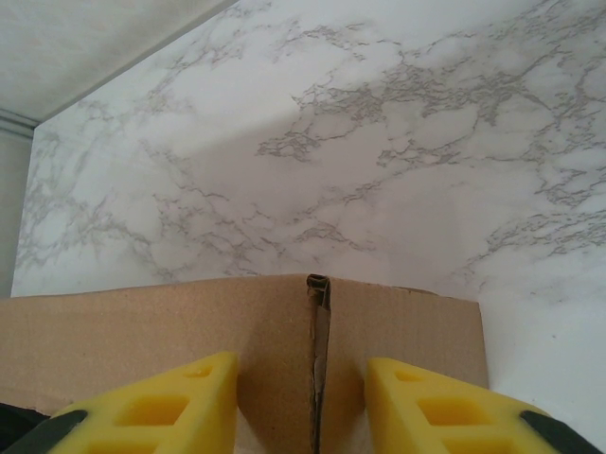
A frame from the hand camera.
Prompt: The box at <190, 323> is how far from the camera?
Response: I'd estimate 0.107 m.

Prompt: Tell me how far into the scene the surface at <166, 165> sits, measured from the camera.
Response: Depth: 0.404 m.

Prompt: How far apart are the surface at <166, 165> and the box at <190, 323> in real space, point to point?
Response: 0.333 m or so.

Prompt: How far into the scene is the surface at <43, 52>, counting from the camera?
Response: Somewhere near 0.503 m.

